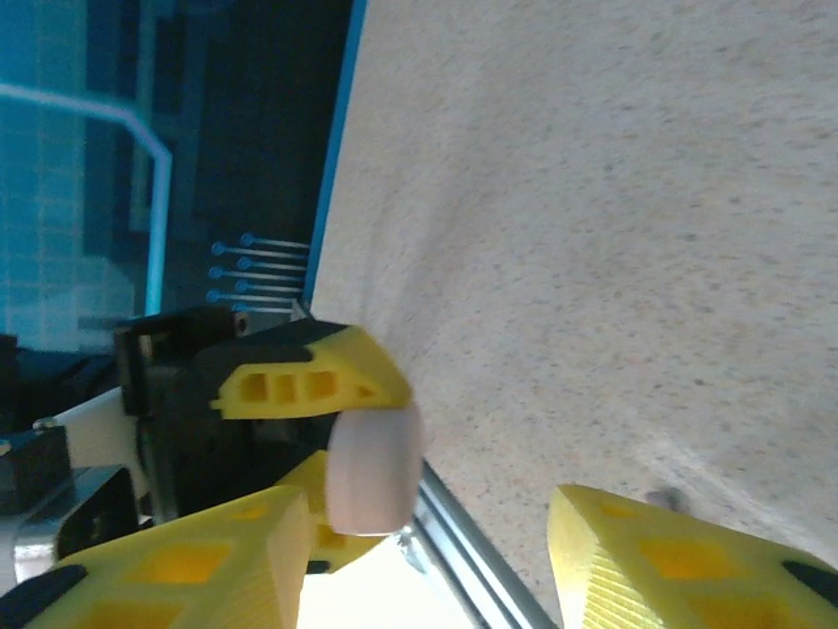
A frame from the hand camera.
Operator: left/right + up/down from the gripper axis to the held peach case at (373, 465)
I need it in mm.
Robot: left by 16 millimetres and down by 40 millimetres
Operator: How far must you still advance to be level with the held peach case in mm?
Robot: approximately 56 millimetres
